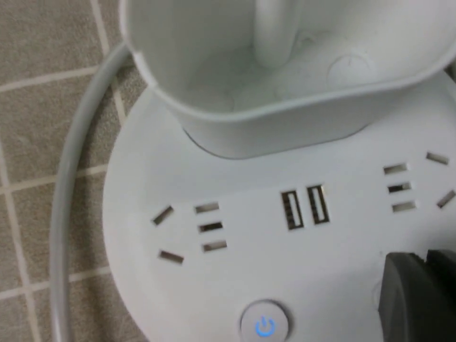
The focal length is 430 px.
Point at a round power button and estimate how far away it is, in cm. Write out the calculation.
Location: (264, 322)
Edges: (241, 321), (288, 321)
Size in the image = 288 − 241 = 47 px
Real size ≈ 1.5 cm
Depth = focal length × real size / size in the image = 430 × 1.5 / 47 = 13.7 cm
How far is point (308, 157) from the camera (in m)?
0.151
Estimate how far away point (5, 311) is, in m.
0.177
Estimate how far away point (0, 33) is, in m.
0.196
